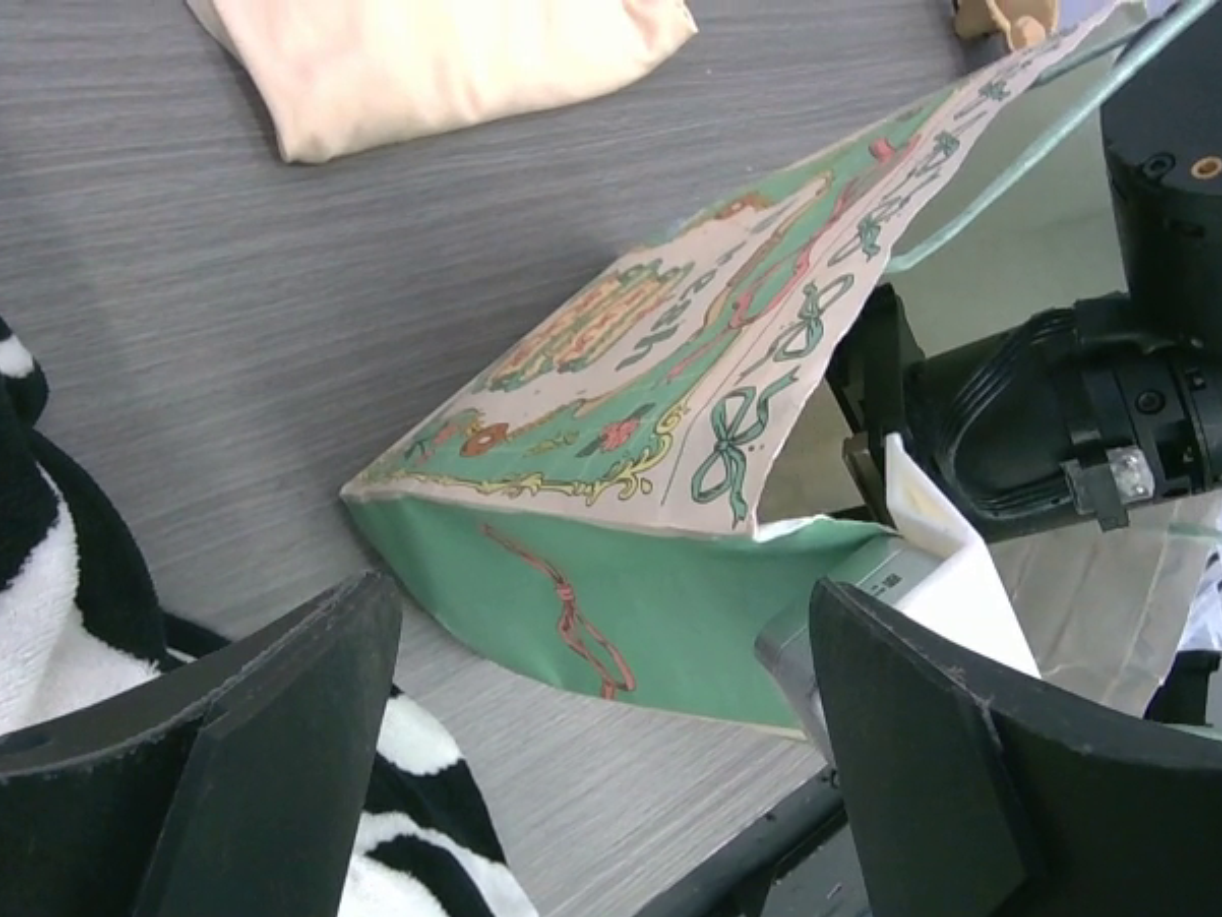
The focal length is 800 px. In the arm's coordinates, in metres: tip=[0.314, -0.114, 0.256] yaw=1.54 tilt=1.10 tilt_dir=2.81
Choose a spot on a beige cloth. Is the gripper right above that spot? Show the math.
Beige cloth: pixel (354, 76)
Where the gripper would land: (332, 596)
Offset right in the picture ≈ -0.009 m (measured in the arm's xy plane; from this camera angle, the point appears right of the landing spot)
Offset up in the picture ≈ 0.232 m
Picture right, in the arm's axes = (cos(yaw), sin(yaw)) = (cos(1.54), sin(1.54)) = (0.031, 1.000)
Picture up, in the arm's axes = (-sin(yaw), cos(yaw)) = (-1.000, 0.031)
Move = offset right × picture right + offset up × picture up = -0.009 × (0.031, 1.000) + 0.232 × (-1.000, 0.031) = (-0.232, -0.002) m
Goal = tip + move = (0.314, -0.114) + (-0.232, -0.002) = (0.082, -0.116) m
Length of the move = √((-0.232)² + (-0.002)²) = 0.232 m
Lined up (within 0.02 m)? 0.232 ≥ 0.02, so no
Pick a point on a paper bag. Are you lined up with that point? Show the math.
Paper bag: pixel (674, 385)
Where the gripper would land: (332, 596)
Offset right in the picture ≈ 0.041 m
Offset up in the picture ≈ 0.053 m
Picture right, in the arm's axes = (cos(yaw), sin(yaw)) = (cos(1.54), sin(1.54)) = (0.031, 1.000)
Picture up, in the arm's axes = (-sin(yaw), cos(yaw)) = (-1.000, 0.031)
Move = offset right × picture right + offset up × picture up = 0.041 × (0.031, 1.000) + 0.053 × (-1.000, 0.031) = (-0.052, 0.043) m
Goal = tip + move = (0.314, -0.114) + (-0.052, 0.043) = (0.262, -0.071) m
Length of the move = √((-0.052)² + 0.043²) = 0.067 m
Lined up (within 0.02 m)? 0.067 ≥ 0.02, so no
